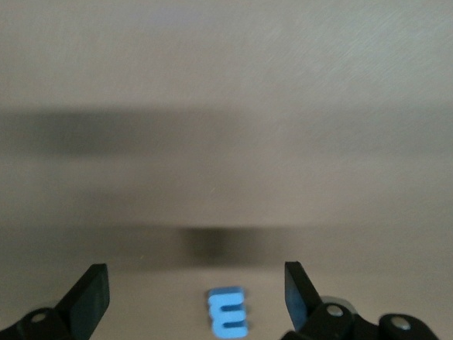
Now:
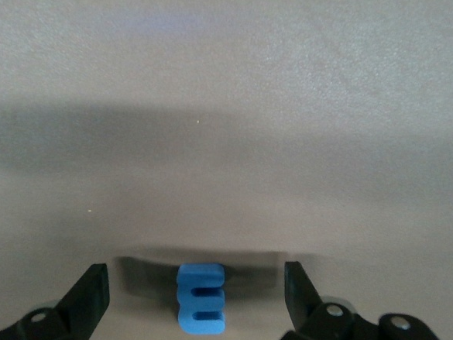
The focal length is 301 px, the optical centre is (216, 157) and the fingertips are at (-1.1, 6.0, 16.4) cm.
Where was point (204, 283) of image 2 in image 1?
[229, 303]
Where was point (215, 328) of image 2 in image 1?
[240, 333]
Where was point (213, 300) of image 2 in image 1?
[237, 313]
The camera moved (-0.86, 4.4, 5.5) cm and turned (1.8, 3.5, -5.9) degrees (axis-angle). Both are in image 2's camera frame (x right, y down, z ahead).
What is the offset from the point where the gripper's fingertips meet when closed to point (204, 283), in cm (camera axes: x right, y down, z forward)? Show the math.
Match in image 1: (229, 303)
Lens distortion: small
With the camera's turn undone = (229, 303) rotated by (-1.8, -3.5, 5.9) degrees = (195, 315)
Disparity in y = 315 − 283 = 32 px
Pixels from centre = 315 − 157 = 158 px
Depth = (focal length × move down − pixels from centre × move ahead) / disparity = (301 × 4.4 − 158 × 5.5) / 32 = (1324.4 − 869) / 32 = 455.4 / 32 = 14.2 cm
Right of the camera = (x − centre x) × depth / focal length = (204 − 216) × 14.2 / 301 = -0.6 cm
Down from the camera = (y − centre y) × depth / focal length = (283 − 157) × 14.2 / 301 = 5.9 cm
From the fingertips = (right, down, depth) − fingertips = (-0.6, 5.9, 14.2) − (-1.1, 6.0, 16.4) = (0.5, -0.1, -2.2) cm
Between the fingers? yes
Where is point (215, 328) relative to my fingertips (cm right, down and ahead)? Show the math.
Match in image 1: (240, 333)
Lens distortion: small
With the camera's turn undone = (240, 333) rotated by (-1.8, -3.5, 5.9) degrees = (203, 346)
Disparity in y = 346 − 328 = 18 px
Pixels from centre = 346 − 157 = 189 px
Depth = (focal length × move down − pixels from centre × move ahead) / disparity = (301 × 4.4 − 189 × 5.5) / 18 = (1324.4 − 1039.5) / 18 = 284.9 / 18 = 15.8 cm
Right of the camera = (x − centre x) × depth / focal length = (215 − 216) × 15.8 / 301 = -0.1 cm
Down from the camera = (y − centre y) × depth / focal length = (328 − 157) × 15.8 / 301 = 9.0 cm
From the fingertips = (right, down, depth) − fingertips = (-0.1, 9.0, 15.8) − (-1.1, 6.0, 16.4) = (1.0, 3.0, -0.6) cm
Between the fingers? no
